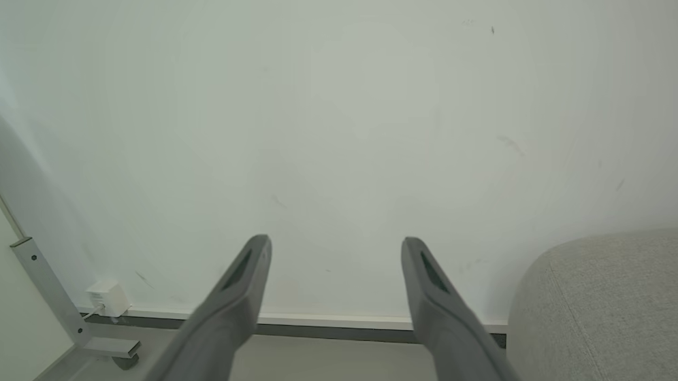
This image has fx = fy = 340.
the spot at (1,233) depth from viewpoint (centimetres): 69
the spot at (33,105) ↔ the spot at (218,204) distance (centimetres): 49
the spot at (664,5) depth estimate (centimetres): 41
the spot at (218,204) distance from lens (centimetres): 71
